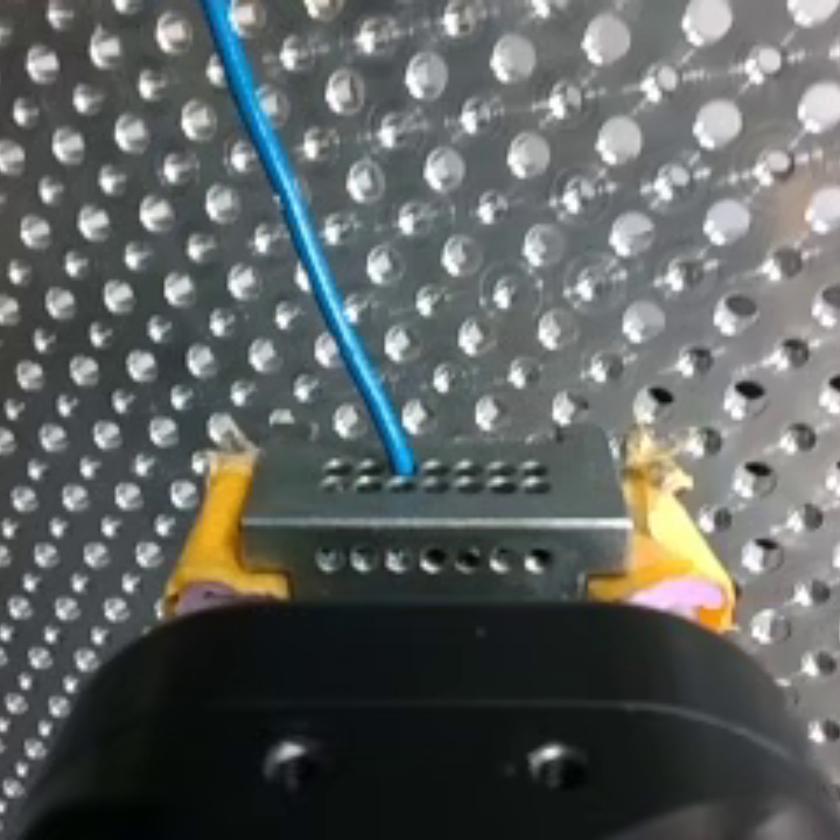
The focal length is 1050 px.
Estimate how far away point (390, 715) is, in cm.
7.8
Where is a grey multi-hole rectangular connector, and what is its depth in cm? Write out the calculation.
Location: (502, 526)
Edges: (242, 532), (623, 510)
Apparent size = √((623 - 242)² + (532 - 510)²) = 382 px
Actual size ≈ 4.3 cm
Distance from the camera = focal length · actual size / apparent size = 1050 · 4.3 / 382 = 11.8 cm
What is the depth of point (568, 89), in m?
0.22
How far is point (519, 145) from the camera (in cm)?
22.8
